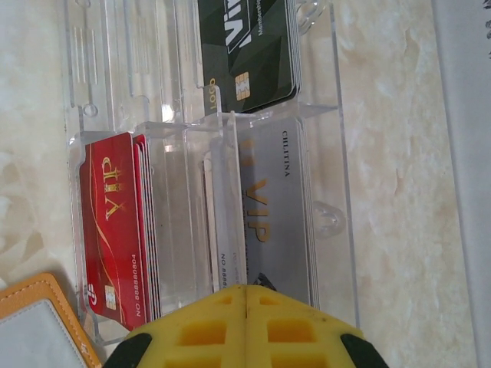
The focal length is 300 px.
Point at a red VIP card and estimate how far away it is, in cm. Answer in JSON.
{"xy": [108, 193], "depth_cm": 13.5}
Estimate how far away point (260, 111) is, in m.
0.125
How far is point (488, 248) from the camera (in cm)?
37.3
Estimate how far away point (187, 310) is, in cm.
7.4
